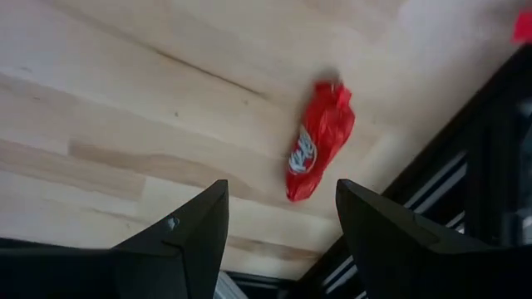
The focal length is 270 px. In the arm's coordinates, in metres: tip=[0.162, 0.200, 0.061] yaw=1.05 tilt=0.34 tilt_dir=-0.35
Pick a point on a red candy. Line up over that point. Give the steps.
Red candy: at (316, 154)
Going straight down, the gripper lands at: (276, 105)
Gap right in the image ≈ 0.023 m
Gap up in the image ≈ -0.024 m
Image right, in the arm's axes = (cos(yaw), sin(yaw)) = (cos(1.05), sin(1.05)) = (0.498, 0.867)
Image up, in the arm's axes = (-sin(yaw), cos(yaw)) = (-0.867, 0.498)
Move = gap right · image right + gap up · image up = 0.023 · (0.498, 0.867) + (-0.024) · (-0.867, 0.498) = (0.032, 0.008) m
Target = tip + move = (0.162, 0.200) + (0.032, 0.008) = (0.194, 0.208) m
Length of the move = √(0.032² + 0.008²) = 0.033 m
Already lined up (within 0.02 m)? 0.033 ≥ 0.02, so no
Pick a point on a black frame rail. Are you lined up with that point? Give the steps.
Black frame rail: at (465, 191)
Going straight down, the gripper lands at: (276, 105)
Gap right in the image ≈ 0.120 m
Gap up in the image ≈ -0.046 m
Image right, in the arm's axes = (cos(yaw), sin(yaw)) = (cos(1.05), sin(1.05)) = (0.498, 0.867)
Image up, in the arm's axes = (-sin(yaw), cos(yaw)) = (-0.867, 0.498)
Move = gap right · image right + gap up · image up = 0.120 · (0.498, 0.867) + (-0.046) · (-0.867, 0.498) = (0.100, 0.081) m
Target = tip + move = (0.162, 0.200) + (0.100, 0.081) = (0.262, 0.281) m
Length of the move = √(0.100² + 0.081²) = 0.129 m
Lined up (within 0.02 m)? 0.129 ≥ 0.02, so no
